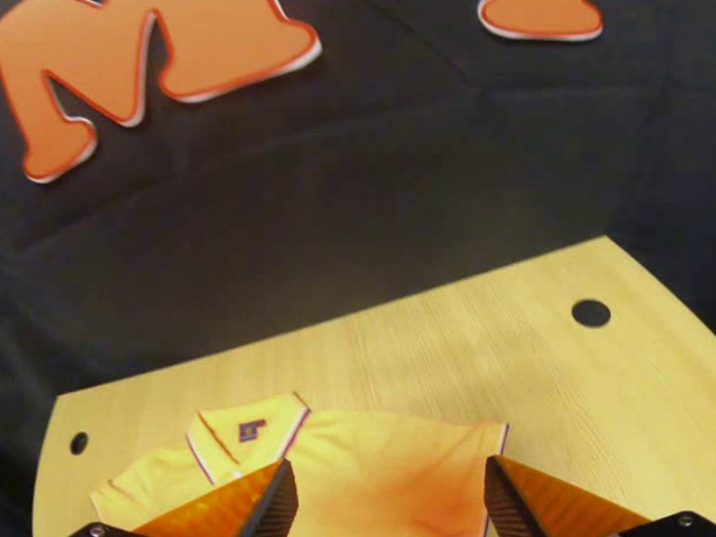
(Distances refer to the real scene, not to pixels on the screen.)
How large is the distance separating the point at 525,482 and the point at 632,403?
0.300m

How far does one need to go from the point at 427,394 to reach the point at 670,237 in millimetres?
562

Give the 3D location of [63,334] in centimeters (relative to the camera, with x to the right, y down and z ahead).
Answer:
(-47.7, 10.3, 45.2)

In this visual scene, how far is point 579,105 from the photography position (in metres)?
0.334

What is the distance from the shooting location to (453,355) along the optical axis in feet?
1.375

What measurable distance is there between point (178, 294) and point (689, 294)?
37.58 inches

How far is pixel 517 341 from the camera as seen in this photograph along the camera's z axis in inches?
16.07

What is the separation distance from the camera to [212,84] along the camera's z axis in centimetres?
28.0

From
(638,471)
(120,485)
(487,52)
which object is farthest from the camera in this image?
(120,485)

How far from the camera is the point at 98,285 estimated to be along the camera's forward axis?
16.36 inches

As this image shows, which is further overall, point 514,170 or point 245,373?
point 245,373

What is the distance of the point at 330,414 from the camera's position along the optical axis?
389 mm

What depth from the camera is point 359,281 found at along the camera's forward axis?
1.622 feet

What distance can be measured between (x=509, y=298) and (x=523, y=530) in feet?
1.421

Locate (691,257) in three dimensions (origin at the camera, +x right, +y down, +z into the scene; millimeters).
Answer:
(682, -49, 540)

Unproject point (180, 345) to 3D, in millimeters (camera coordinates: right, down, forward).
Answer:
(-276, 129, 519)

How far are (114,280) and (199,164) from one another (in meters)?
0.225

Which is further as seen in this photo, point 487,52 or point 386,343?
point 386,343

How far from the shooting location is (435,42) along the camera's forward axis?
0.920 ft

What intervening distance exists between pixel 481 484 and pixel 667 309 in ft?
1.183

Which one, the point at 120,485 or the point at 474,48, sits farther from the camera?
the point at 120,485

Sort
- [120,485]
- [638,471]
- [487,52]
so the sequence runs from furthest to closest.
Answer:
[120,485] → [487,52] → [638,471]

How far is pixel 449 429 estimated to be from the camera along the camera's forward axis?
1.088 ft
